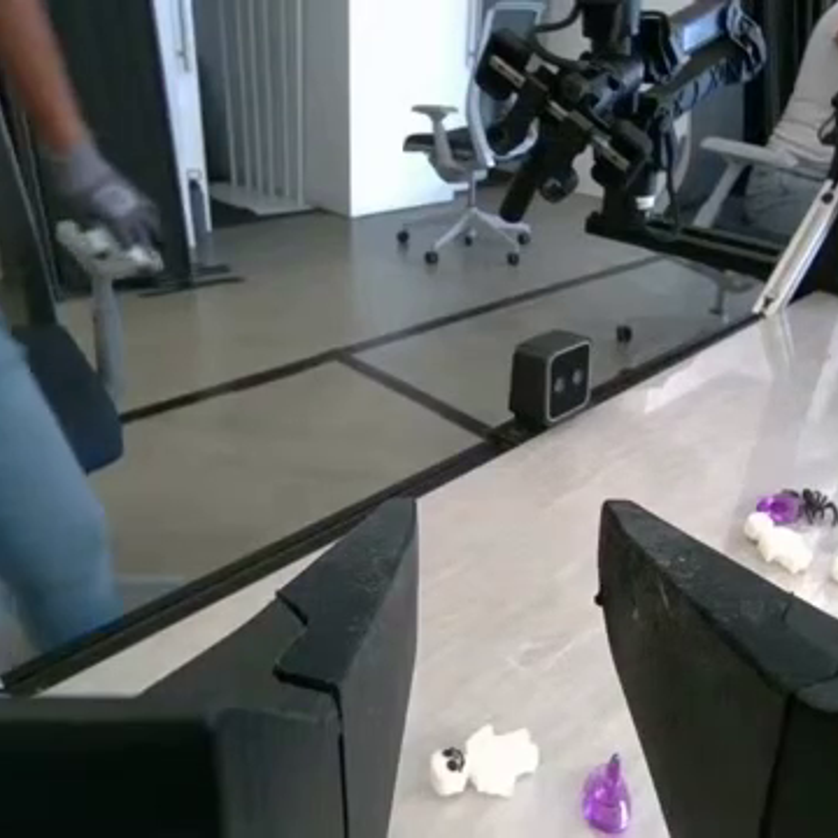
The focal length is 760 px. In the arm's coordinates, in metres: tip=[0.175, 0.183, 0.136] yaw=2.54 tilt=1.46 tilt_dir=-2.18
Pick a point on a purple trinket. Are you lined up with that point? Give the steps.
Purple trinket: at (606, 790)
Spot straight below the gripper: below the image
Gap right in the image ≈ 0.041 m
Gap up in the image ≈ 0.067 m
Image right, in the arm's axes = (cos(yaw), sin(yaw)) = (cos(2.54), sin(2.54)) = (-0.824, 0.566)
Image up, in the arm's axes = (-sin(yaw), cos(yaw)) = (-0.566, -0.824)
Move = gap right * image right + gap up * image up = 0.041 * (-0.824, 0.566) + 0.067 * (-0.566, -0.824) = (-0.072, -0.032) m
New position = tip + move = (0.175, 0.183) + (-0.072, -0.032) = (0.103, 0.151) m
Distance to move = sqrt((-0.072)^2 + (-0.032)^2) = 0.079 m
Lined up (within 0.02 m)? 0.079 >= 0.02, so no
